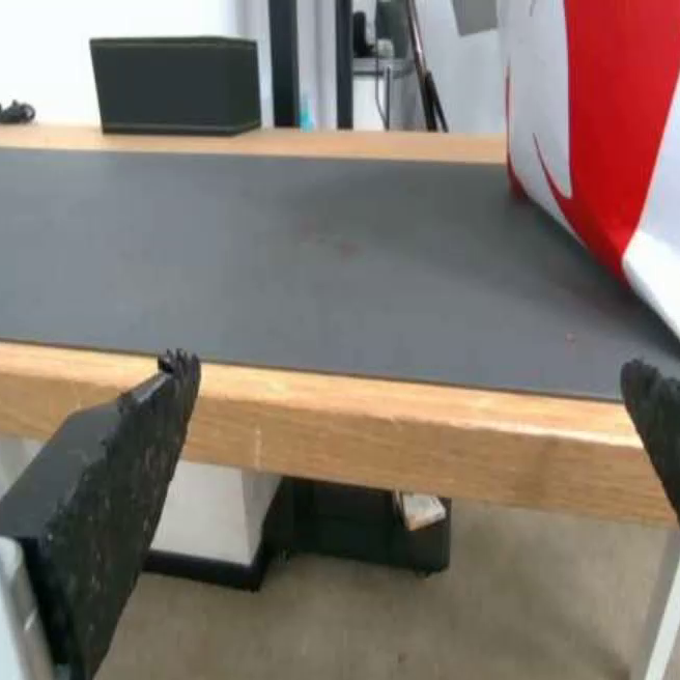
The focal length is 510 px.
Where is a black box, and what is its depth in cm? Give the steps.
Location: (191, 84)
Edge pixels: (95, 86), (258, 86)
Size in the image = 258 − 95 = 163 px
True size ≈ 23.0 cm
Distance from the camera = focal length × true size / size in the image = 510 × 23.0 / 163 = 72.0 cm
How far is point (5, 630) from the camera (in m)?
0.06
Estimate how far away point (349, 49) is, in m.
1.42
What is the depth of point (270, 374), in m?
0.20
